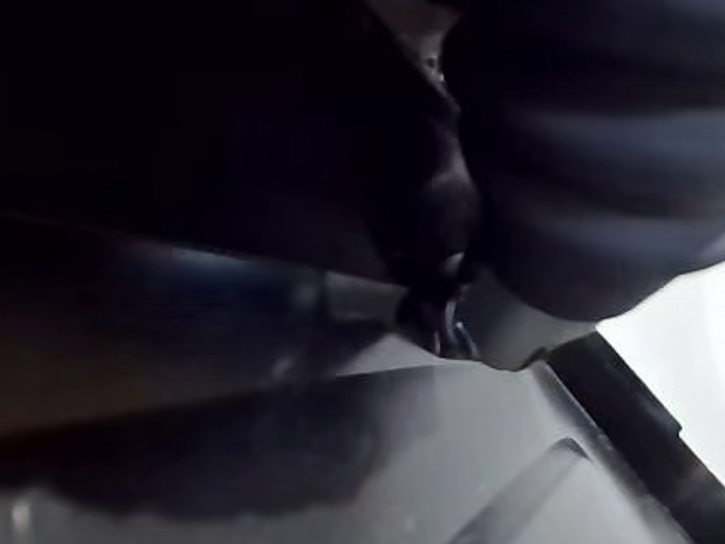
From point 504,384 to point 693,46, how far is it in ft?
0.346

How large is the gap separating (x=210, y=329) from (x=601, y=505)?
12.4cm

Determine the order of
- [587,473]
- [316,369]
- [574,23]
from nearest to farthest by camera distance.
[574,23] < [316,369] < [587,473]

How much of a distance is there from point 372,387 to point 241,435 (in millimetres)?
34

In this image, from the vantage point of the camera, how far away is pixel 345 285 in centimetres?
11.3

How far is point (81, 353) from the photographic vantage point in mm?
66

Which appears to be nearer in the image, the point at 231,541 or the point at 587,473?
the point at 231,541

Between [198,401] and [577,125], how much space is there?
6.3 centimetres

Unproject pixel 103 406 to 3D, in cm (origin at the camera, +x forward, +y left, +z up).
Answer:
(6.4, 3.2, -1.7)

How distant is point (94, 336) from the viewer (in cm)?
6.8

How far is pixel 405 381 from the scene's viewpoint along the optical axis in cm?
11.3

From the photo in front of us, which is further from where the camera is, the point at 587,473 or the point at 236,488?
the point at 587,473

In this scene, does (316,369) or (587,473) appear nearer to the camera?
(316,369)

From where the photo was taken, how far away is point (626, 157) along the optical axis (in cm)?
6.8

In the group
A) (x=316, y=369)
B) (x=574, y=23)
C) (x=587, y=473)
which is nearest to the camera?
(x=574, y=23)

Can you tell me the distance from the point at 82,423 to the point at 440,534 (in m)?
0.064

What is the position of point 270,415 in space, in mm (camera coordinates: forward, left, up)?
(82, 14, -23)

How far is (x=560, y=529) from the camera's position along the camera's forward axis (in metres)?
0.124

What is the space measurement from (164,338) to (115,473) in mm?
21

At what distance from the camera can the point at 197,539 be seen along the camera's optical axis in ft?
0.204

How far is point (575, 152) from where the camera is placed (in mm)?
71

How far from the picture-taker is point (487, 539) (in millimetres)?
102

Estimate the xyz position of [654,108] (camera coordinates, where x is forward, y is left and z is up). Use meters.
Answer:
(0.064, -0.034, 0.019)
